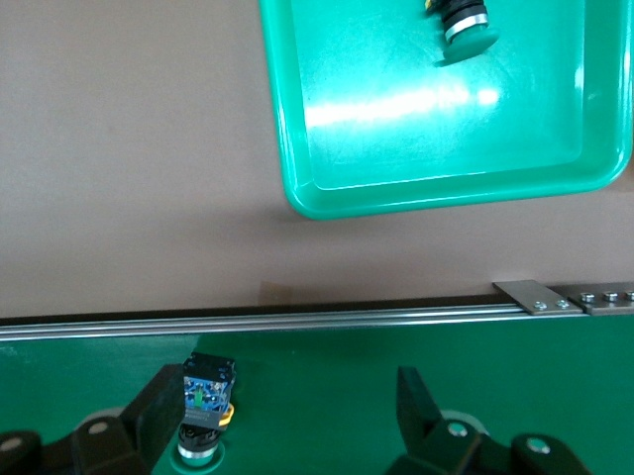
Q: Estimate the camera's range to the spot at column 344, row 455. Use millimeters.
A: It's 287 mm away.
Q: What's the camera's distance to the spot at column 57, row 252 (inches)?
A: 14.0 in or so.
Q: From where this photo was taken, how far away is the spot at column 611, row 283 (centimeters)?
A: 31.4 cm.
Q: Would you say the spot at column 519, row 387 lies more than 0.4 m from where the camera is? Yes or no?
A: No.
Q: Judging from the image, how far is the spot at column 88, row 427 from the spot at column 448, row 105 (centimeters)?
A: It comes to 29.7 cm.
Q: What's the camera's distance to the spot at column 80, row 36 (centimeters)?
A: 31.3 cm, roughly.
